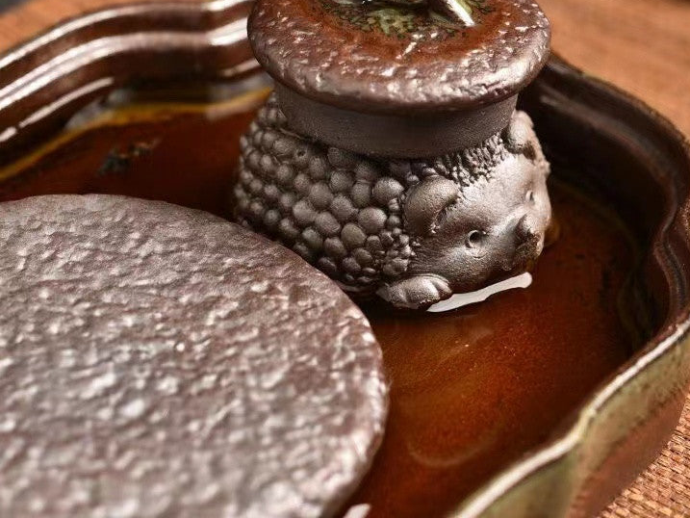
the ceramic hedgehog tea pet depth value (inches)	11.6
